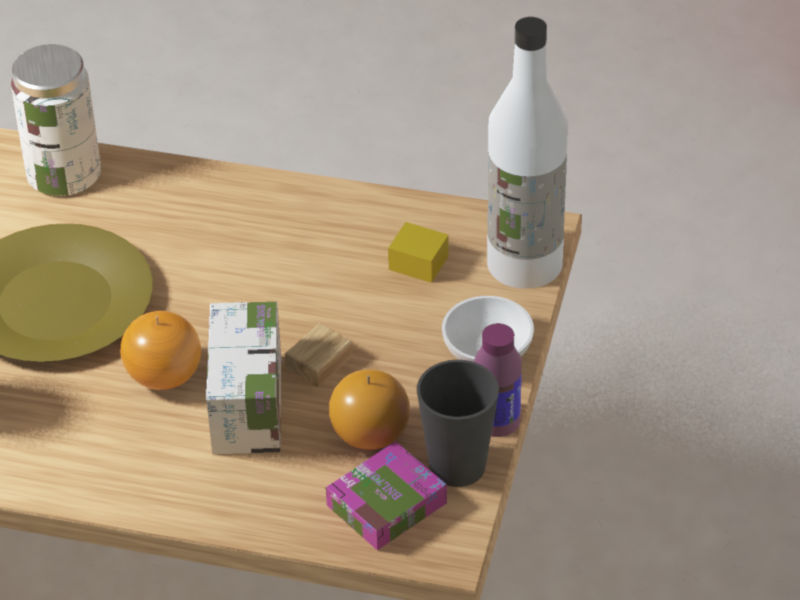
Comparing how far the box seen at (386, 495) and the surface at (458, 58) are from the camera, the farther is the surface at (458, 58).
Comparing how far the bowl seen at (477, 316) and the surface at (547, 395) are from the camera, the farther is the surface at (547, 395).
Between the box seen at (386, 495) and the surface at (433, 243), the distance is 1.1 feet.
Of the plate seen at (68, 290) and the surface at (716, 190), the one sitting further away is the surface at (716, 190).
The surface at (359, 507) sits 7.1 feet from the camera.
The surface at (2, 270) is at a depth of 8.0 feet.
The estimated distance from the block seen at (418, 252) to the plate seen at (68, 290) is 1.2 feet.
